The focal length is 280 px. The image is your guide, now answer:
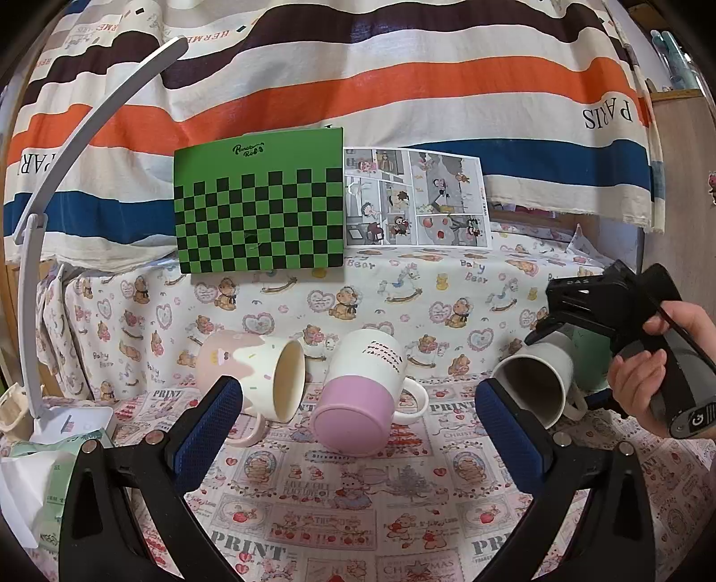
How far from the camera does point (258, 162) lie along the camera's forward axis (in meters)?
0.216

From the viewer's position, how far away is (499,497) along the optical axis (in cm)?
14.8

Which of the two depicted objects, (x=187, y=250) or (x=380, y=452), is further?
(x=187, y=250)

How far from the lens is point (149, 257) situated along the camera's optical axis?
286 mm

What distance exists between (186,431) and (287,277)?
218 mm

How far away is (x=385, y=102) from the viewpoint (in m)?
0.333

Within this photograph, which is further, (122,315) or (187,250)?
(122,315)

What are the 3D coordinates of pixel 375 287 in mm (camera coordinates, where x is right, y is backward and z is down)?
(20, -286, -12)

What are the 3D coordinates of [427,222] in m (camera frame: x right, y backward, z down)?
(0.099, -0.367, -0.106)

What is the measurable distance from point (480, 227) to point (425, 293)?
0.179 metres

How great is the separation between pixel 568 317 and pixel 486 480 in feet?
0.519

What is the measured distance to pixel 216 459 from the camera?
0.187 meters

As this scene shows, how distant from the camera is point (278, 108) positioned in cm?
29.0

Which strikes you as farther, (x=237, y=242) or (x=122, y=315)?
(x=122, y=315)

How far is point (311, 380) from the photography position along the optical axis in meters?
0.309

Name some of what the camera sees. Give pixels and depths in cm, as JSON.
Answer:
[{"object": "grey-white cup", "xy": [537, 385], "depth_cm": 26.7}, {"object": "comic-strip sheet", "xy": [416, 199], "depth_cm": 36.6}, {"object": "green checkerboard-patterned board", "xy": [260, 211], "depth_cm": 23.2}, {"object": "bench", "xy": [358, 528], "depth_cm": 13.7}]

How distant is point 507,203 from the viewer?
0.362 meters

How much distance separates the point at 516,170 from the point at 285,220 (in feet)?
1.158
